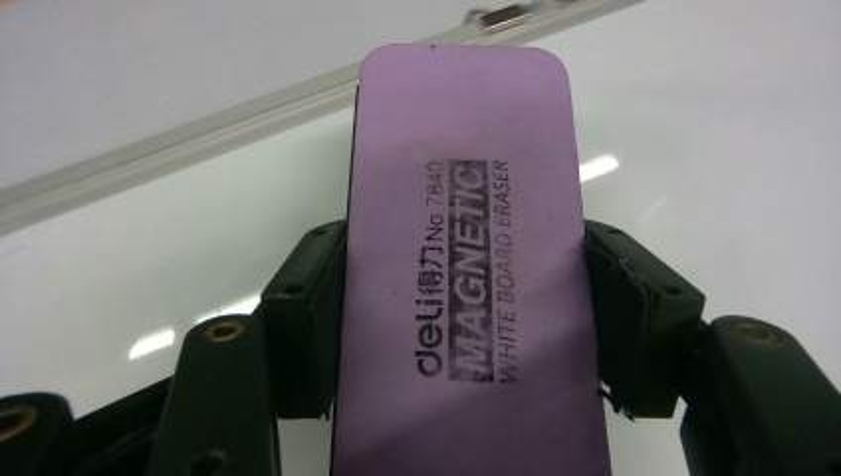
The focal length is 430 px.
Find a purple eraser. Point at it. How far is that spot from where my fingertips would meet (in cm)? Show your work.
Where the fingertips would meet: at (457, 266), depth ≈ 11.4 cm
Purple eraser: at (469, 373), depth ≈ 7.6 cm
Ahead = object depth − fingertip depth = 7.6 − 11.4 = -3.8 cm
Right of the fingertips ≈ -0.1 cm
Down from the fingertips ≈ 1.7 cm
Distance = √(ahead² + right² + down²) = √((-3.8)² + (-0.1)² + 1.7²) = 4.2 cm
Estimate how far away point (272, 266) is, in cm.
13.8
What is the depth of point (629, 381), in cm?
7.0
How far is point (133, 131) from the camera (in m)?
0.17
